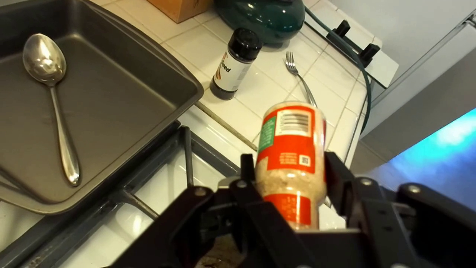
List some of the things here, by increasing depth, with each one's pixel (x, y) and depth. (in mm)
white gas stove: [95, 240]; 296 mm
silver metal spoon: [42, 58]; 313 mm
dark metal baking pan: [119, 88]; 354 mm
black lid seasoning bottle: [244, 45]; 368 mm
dark green appliance: [274, 21]; 540 mm
silver metal fork: [290, 64]; 584 mm

